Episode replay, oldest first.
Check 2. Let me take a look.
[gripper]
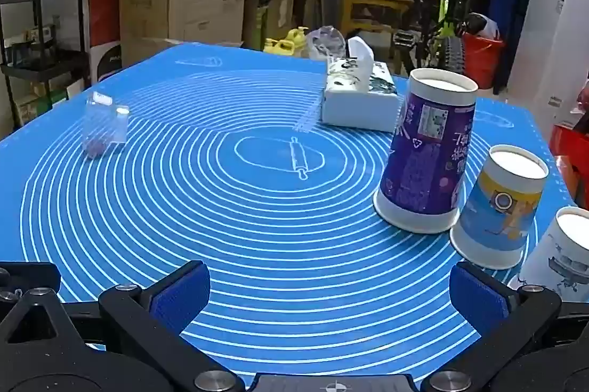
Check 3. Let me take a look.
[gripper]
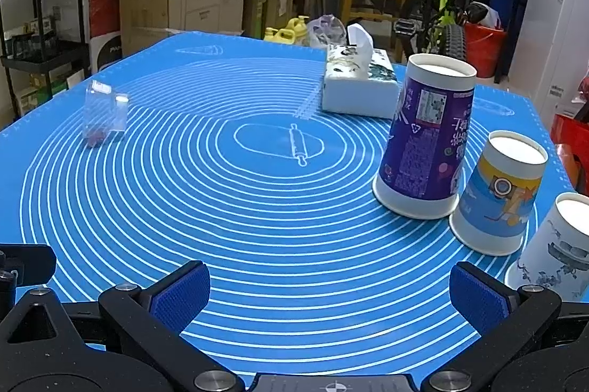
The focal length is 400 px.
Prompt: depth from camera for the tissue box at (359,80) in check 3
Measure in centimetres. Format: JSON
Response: {"result_cm": 46.1}

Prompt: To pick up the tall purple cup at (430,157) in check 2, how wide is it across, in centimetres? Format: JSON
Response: {"result_cm": 6.5}

